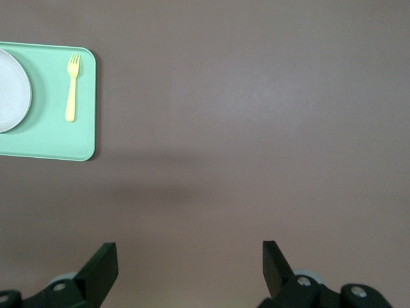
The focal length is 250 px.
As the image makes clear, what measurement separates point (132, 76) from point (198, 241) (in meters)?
0.434

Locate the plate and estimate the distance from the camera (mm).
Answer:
[11, 90], 581 mm

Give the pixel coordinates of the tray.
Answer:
[58, 137]

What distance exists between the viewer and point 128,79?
0.579m

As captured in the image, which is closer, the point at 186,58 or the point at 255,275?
the point at 186,58

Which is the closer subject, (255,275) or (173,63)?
(173,63)

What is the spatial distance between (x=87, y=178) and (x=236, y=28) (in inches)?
19.82

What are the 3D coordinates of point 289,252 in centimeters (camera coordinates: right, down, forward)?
(20.9, 24.6, 62.3)

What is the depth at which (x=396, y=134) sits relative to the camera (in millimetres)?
573

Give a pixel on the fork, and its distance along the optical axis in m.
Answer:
[72,87], 0.581 m

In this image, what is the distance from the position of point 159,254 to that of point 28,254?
1.158 ft

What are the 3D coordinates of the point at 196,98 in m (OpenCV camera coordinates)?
(-0.024, -0.132, 0.579)

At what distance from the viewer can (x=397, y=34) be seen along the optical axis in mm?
543

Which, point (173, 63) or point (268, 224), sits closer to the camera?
point (173, 63)

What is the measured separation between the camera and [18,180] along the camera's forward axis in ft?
2.042

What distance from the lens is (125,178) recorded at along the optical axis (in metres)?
0.612

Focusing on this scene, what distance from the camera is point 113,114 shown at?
592mm

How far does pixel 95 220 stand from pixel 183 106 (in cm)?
36.7

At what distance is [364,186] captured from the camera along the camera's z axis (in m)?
0.593

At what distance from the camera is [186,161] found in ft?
1.972
